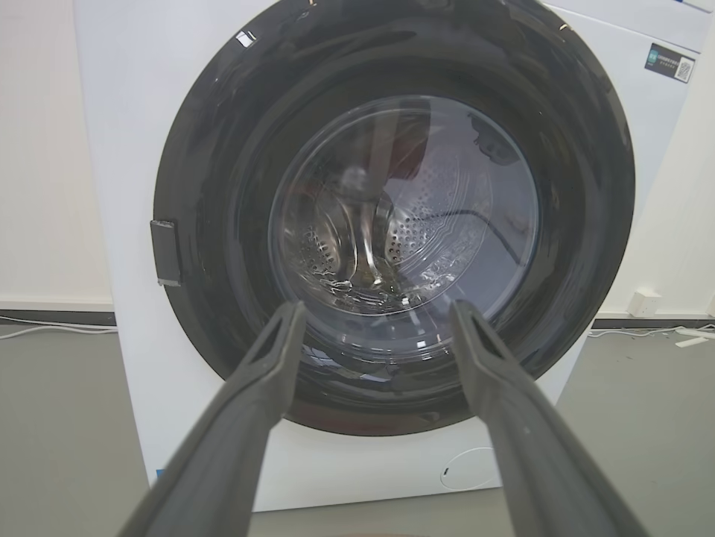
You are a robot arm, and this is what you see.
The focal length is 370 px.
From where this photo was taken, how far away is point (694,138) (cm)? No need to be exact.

84 cm

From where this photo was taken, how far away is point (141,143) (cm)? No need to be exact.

31 cm

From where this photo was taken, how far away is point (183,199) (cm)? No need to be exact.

31 cm

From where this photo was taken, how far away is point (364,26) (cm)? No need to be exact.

27 cm

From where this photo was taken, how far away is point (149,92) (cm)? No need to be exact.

30 cm

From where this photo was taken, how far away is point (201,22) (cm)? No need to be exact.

28 cm

